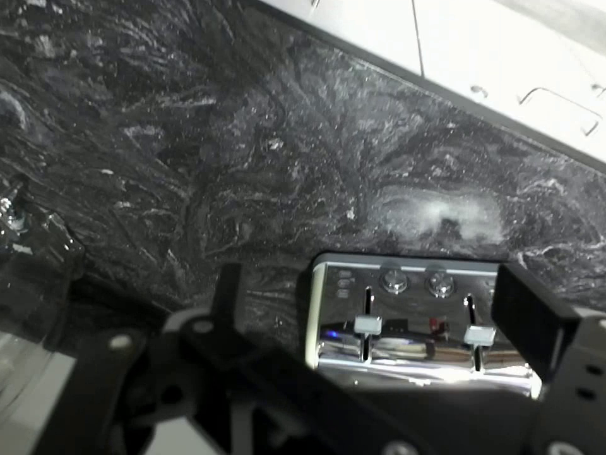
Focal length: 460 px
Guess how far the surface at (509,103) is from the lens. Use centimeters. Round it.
It's about 50 centimeters away.
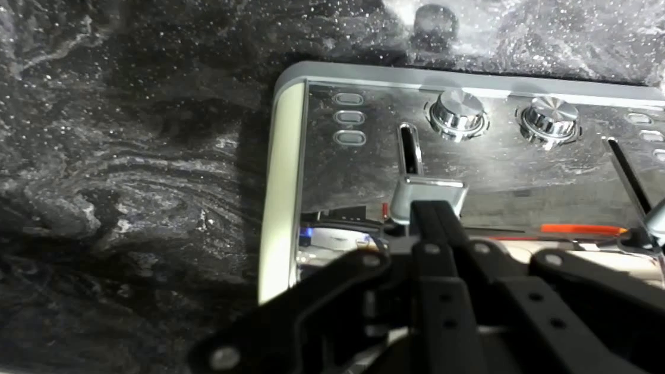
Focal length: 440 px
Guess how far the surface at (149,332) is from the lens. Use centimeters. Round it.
It's about 44 centimeters away.
